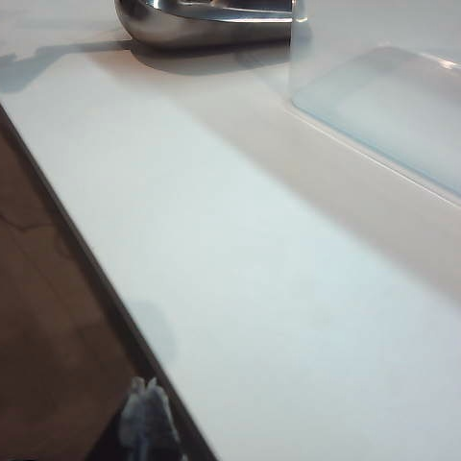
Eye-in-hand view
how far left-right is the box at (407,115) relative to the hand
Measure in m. right by 0.151 m
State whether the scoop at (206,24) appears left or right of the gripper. right
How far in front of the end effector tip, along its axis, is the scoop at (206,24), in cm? 31.0 cm
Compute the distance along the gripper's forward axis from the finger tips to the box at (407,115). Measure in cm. 22.4 cm
